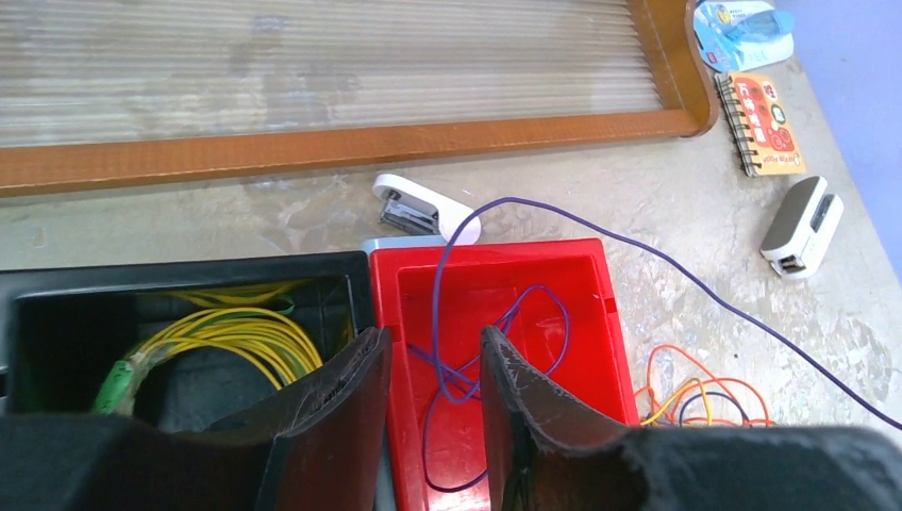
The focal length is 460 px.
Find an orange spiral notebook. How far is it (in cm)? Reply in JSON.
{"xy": [750, 95], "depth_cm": 43.1}
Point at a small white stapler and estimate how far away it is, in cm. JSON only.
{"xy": [806, 220], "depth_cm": 38.8}
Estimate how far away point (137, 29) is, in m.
0.248
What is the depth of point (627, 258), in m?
0.340
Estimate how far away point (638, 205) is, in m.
0.357
